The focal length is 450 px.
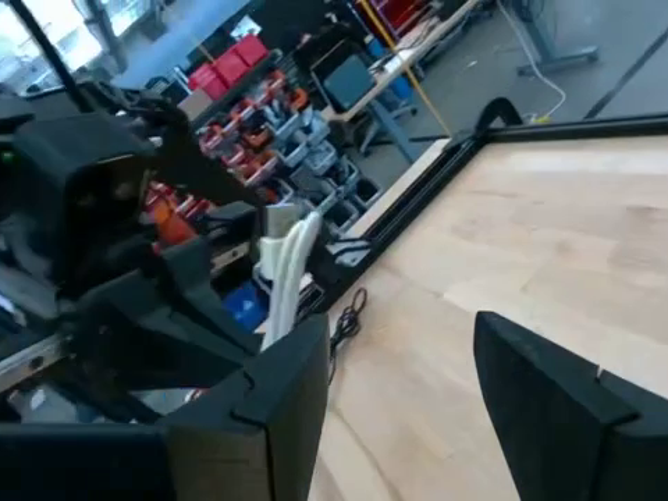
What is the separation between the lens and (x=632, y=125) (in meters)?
0.535

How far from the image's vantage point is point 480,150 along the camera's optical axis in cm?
80.0

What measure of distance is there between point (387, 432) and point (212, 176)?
14.92 inches

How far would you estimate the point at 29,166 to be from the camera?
0.200 m

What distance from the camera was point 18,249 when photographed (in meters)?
0.220

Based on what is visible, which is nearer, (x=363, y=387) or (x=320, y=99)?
(x=363, y=387)

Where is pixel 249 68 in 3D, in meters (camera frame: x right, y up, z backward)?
(-0.415, 0.900, -2.254)

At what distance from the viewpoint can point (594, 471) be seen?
59mm

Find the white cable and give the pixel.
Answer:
[284, 272]

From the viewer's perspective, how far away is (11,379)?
7.11 inches

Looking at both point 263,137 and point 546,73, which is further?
point 546,73

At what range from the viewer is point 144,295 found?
0.668 feet

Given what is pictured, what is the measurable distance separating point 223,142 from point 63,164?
2.240m

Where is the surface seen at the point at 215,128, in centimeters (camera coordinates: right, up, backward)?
(-60.0, 61.7, -231.4)

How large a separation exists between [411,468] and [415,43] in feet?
8.050

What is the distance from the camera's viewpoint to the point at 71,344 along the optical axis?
0.199m

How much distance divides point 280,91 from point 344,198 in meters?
0.658
